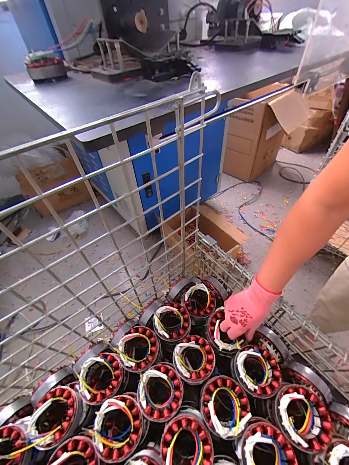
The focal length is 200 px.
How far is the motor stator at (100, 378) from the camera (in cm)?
42.9
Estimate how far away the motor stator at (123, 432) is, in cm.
38.7
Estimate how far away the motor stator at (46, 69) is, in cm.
51.0
